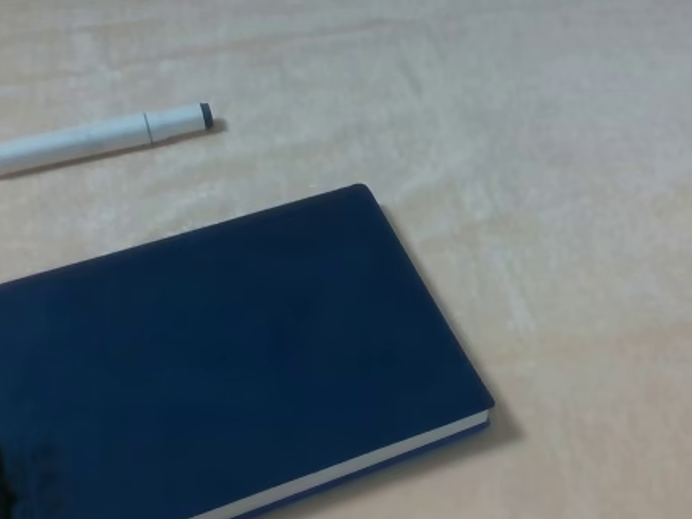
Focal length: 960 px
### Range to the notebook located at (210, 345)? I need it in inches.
16.9 in

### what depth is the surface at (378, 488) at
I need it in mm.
401 mm

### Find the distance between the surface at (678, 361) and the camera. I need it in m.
0.439 m

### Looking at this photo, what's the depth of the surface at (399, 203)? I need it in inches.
20.0 in

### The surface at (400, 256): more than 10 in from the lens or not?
Yes

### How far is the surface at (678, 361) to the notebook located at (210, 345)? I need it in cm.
21.1 cm

